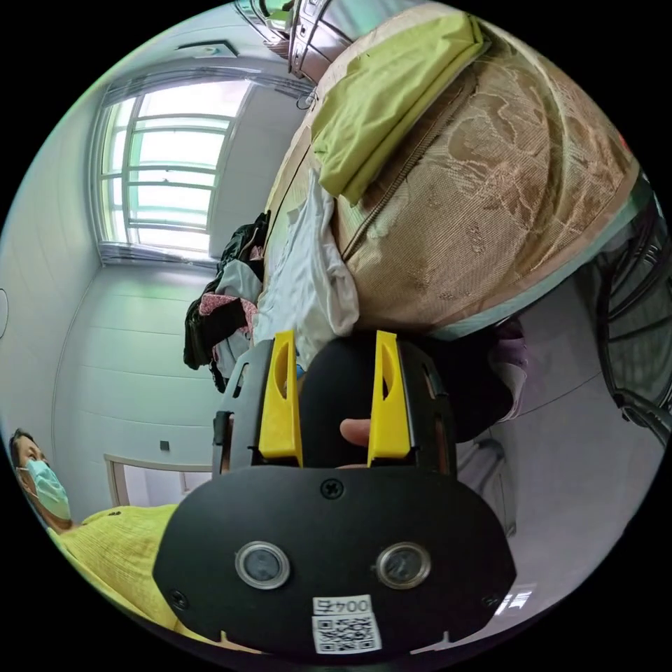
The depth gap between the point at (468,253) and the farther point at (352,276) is 0.07 metres.
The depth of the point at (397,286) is 0.19 metres.
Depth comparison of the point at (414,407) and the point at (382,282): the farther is the point at (382,282).
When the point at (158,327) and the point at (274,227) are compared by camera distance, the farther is the point at (158,327).
